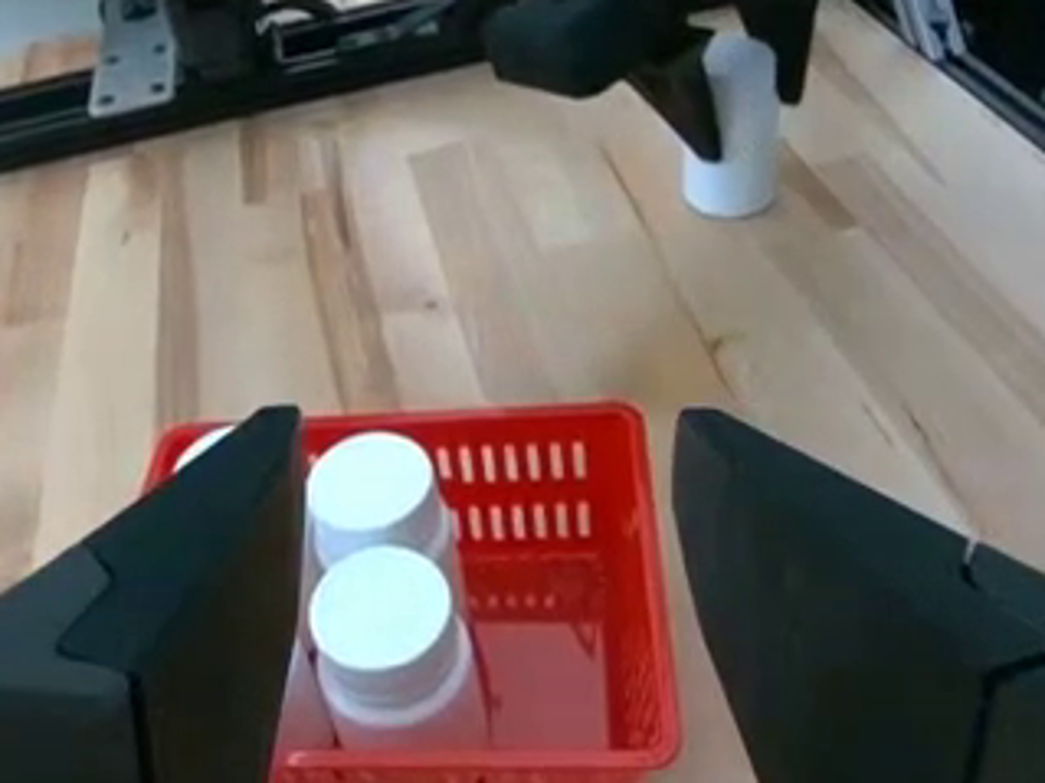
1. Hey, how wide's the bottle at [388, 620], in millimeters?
About 42 mm, judging by the image.
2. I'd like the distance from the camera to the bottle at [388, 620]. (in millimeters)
About 276 mm.
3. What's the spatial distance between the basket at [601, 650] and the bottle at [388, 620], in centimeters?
About 11.3 cm.
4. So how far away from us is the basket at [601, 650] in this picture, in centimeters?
Depth: 35.6 cm.
